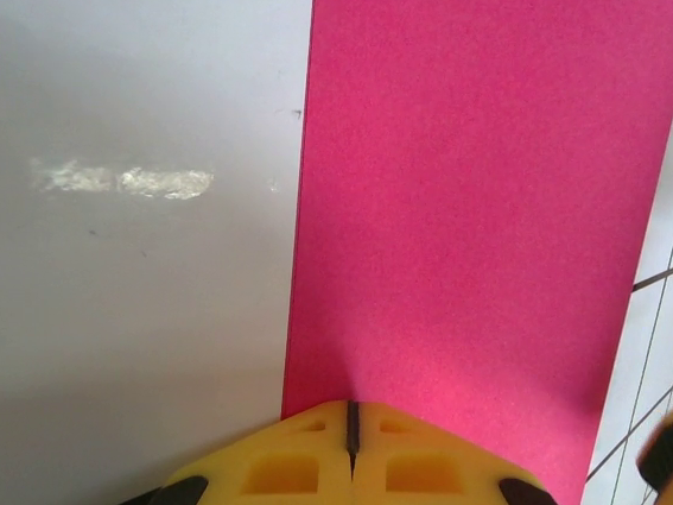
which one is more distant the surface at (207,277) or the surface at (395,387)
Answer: The surface at (395,387)
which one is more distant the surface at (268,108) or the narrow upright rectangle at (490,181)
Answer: The narrow upright rectangle at (490,181)
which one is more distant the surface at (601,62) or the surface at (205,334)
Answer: The surface at (601,62)
